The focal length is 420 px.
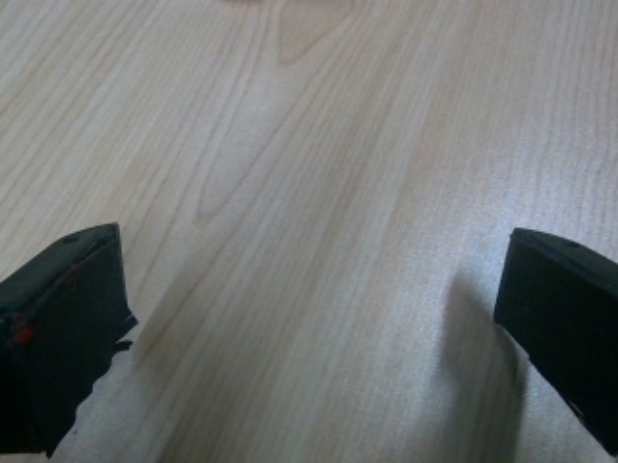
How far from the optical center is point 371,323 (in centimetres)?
10.2

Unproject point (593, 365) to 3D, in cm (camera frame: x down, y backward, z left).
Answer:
(2.1, -6.8, -4.4)

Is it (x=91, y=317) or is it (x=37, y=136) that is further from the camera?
(x=37, y=136)

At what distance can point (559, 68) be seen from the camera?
0.135m

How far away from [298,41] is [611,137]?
0.317 feet

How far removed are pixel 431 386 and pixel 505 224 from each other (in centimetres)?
4.7

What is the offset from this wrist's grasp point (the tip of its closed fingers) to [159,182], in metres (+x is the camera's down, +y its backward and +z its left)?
(-0.022, -0.003, 0.042)

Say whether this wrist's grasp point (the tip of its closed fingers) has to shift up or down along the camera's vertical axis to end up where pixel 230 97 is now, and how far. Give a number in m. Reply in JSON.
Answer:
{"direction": "up", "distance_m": 0.049}

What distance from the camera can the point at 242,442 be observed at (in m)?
0.091

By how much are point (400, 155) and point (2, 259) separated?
0.375 ft

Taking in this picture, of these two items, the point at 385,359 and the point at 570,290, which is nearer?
the point at 570,290

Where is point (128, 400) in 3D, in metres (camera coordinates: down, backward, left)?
(0.039, -0.094, 0.042)

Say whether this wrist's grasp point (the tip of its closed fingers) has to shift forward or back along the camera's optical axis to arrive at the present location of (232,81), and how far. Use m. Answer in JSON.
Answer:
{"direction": "forward", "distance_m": 0.018}

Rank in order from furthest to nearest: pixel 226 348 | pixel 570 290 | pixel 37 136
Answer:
pixel 37 136 → pixel 226 348 → pixel 570 290

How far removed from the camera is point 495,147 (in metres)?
0.123

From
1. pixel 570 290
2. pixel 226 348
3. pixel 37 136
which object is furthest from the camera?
pixel 37 136

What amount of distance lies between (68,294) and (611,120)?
146 millimetres

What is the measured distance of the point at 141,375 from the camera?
96 mm

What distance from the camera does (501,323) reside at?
10.0 centimetres

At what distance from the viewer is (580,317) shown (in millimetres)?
71

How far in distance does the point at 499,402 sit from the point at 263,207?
2.86 inches

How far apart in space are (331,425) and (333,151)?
0.072m

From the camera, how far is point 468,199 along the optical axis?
11.6 cm

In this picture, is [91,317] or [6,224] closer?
[91,317]

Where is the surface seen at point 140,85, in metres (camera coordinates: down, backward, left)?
(-0.047, -0.131, 0.055)

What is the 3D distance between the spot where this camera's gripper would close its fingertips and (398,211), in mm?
28

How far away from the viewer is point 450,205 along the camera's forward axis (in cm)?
11.6
